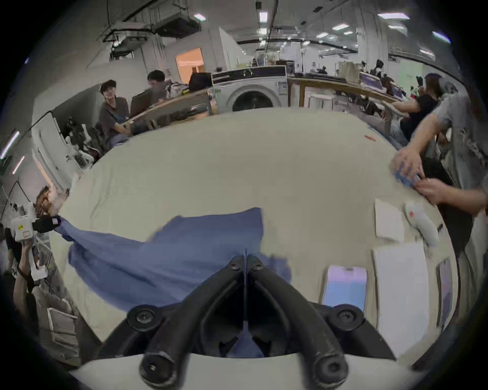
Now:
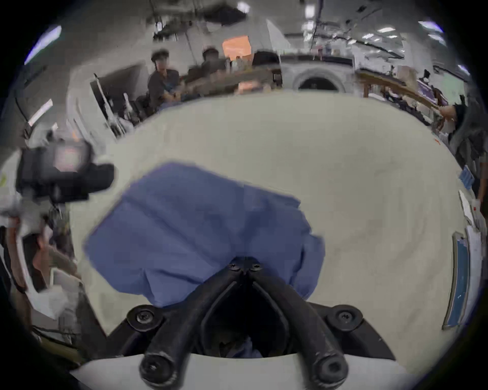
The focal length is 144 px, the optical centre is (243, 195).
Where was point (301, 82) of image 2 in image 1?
[235, 100]
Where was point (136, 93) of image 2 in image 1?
[94, 118]
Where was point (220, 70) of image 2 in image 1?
[161, 97]
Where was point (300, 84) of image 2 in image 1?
[234, 102]
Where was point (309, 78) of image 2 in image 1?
[243, 95]
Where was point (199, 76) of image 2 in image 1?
[142, 105]
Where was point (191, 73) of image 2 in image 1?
[134, 103]
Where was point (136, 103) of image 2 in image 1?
[95, 130]
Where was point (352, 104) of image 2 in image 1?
[264, 123]
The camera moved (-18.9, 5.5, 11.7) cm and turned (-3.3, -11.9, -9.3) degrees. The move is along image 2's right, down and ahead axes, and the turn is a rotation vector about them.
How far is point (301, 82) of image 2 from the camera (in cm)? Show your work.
Same point in image 1: (235, 100)
Lens distortion: too large to triangulate
Depth ≈ 84.9 cm
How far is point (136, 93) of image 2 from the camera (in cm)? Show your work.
Same point in image 1: (94, 118)
Lens distortion: too large to triangulate
Depth ≈ 331.7 cm
